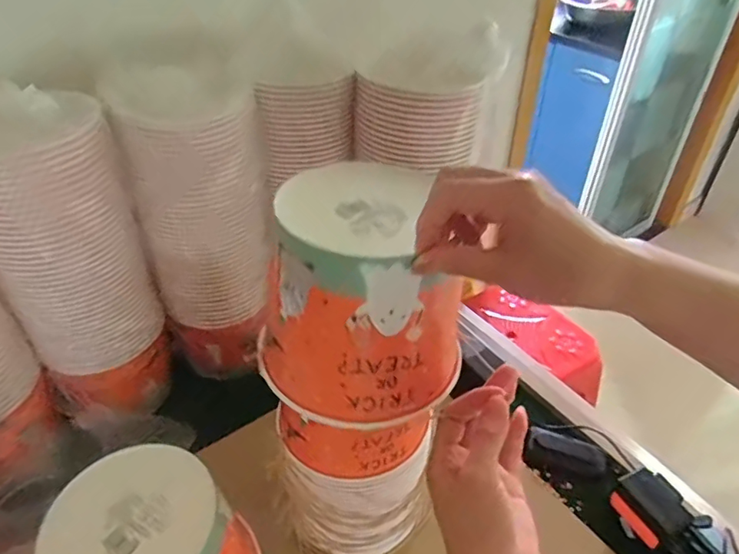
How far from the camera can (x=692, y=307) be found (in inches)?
11.68

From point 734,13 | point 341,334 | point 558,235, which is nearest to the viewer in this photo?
point 558,235

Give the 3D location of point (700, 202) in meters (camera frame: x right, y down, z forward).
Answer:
(1.516, -0.342, 2.459)

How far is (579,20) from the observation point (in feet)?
7.578

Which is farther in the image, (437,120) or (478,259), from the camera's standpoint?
(437,120)

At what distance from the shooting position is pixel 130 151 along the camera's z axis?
23.10 inches

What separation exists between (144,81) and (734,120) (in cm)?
253.4

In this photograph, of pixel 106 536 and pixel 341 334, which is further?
pixel 106 536

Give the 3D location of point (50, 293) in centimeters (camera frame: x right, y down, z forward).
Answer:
(-36.6, 1.9, 61.6)

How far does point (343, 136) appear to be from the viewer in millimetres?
700

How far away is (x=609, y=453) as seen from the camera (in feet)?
2.387

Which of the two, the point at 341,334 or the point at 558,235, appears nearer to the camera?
the point at 558,235

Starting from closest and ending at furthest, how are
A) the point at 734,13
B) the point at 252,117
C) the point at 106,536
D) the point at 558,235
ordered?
the point at 558,235
the point at 106,536
the point at 252,117
the point at 734,13

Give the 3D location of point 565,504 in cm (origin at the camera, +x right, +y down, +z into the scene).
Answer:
(25.2, 29.3, 69.2)

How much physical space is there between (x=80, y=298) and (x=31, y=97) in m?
0.228

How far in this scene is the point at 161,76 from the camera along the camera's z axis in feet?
2.035

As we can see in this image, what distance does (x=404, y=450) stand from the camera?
523 mm

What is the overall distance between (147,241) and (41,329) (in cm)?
16.0

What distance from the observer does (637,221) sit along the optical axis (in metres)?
2.427

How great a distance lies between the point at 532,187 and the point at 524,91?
1.148 meters

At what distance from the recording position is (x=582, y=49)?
7.095ft

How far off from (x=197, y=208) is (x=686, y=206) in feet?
8.251

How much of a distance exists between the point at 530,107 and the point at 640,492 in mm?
1009
